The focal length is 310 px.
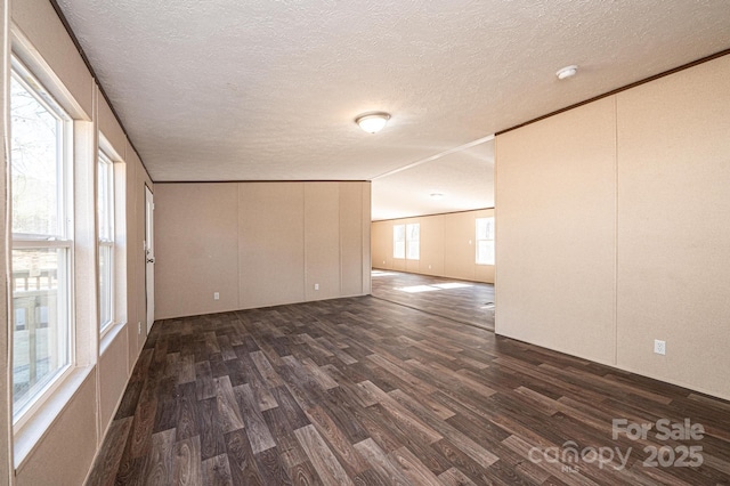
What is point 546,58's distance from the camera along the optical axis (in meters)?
2.19

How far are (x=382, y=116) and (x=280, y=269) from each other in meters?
3.93

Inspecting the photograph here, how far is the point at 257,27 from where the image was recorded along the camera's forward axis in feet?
5.79

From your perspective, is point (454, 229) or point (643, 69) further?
point (454, 229)

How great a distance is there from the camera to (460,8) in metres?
1.68

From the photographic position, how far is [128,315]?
9.44 ft

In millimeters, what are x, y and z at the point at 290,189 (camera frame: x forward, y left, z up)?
(6082, 1457, 1035)

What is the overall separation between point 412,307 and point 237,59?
4.62 meters

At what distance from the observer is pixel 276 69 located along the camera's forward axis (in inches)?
86.6

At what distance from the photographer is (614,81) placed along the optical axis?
8.46 ft

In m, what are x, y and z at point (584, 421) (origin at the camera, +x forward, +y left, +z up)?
(2.06, -1.45, -1.18)

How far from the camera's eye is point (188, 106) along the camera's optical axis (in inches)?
106

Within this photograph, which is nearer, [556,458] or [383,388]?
[556,458]

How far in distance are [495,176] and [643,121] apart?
4.84 ft

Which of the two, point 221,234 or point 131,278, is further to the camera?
point 221,234

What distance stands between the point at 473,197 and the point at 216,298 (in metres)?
6.50

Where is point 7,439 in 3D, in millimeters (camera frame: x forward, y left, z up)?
(983, 1127, -620)

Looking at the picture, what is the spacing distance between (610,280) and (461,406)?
1862 mm

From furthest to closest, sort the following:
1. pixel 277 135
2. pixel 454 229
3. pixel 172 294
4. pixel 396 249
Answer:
pixel 396 249
pixel 454 229
pixel 172 294
pixel 277 135

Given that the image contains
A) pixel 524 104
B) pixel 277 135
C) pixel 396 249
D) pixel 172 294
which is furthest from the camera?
pixel 396 249

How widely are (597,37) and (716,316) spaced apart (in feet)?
7.18

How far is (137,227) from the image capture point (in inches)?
137

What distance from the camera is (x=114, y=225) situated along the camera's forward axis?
2764mm
